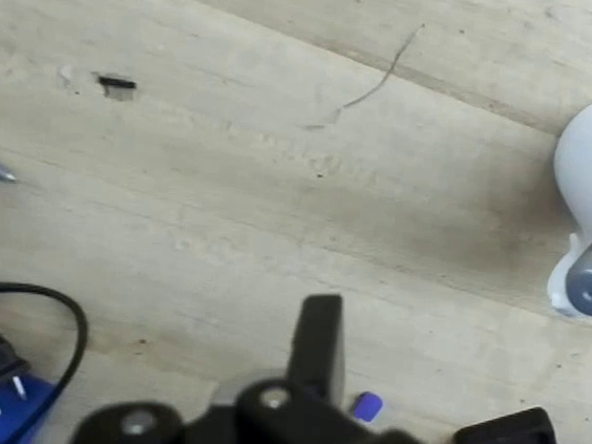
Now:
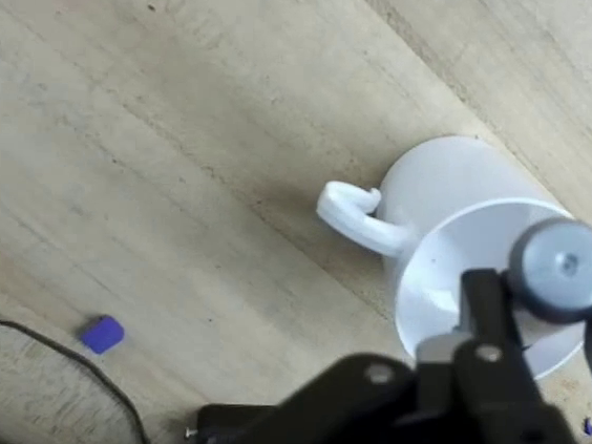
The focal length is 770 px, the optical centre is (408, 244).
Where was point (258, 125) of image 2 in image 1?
[423, 223]
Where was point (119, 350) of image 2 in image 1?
[383, 413]
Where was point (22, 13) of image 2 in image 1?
[237, 215]
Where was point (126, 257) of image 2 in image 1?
[364, 348]
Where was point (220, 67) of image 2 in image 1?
[382, 194]
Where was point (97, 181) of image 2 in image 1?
hidden
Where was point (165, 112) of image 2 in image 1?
[354, 241]
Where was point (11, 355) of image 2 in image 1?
hidden
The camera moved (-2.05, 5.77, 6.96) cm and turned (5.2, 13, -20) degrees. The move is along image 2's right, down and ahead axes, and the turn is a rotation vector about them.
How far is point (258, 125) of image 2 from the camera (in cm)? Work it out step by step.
Same point in image 1: (423, 223)
Lens distortion: small
Without the rotation = (423, 223) rotated by (-5.2, -13, 20) degrees = (244, 268)
Shift in y = 268 - 125 = 143 px
Pixels from centre = 268 - 244 = 24 px
Depth = (focal length * move down - pixels from centre * move ahead) / shift = (770 * 5.77 - 24 * 6.96) / 143 = (4442.9 - 167.04) / 143 = 4275.86 / 143 = 29.9 cm
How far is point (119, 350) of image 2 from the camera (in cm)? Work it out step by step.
Same point in image 1: (383, 413)
Lens distortion: small
Without the rotation = (383, 413) rotated by (-5.2, -13, 20) degrees = (130, 444)
Shift in y = 444 - 350 = 94 px
Pixels from centre = 444 - 244 = 200 px
Depth = (focal length * move down - pixels from centre * move ahead) / shift = (770 * 5.77 - 200 * 6.96) / 94 = (4442.9 - 1392) / 94 = 3050.9 / 94 = 32.5 cm
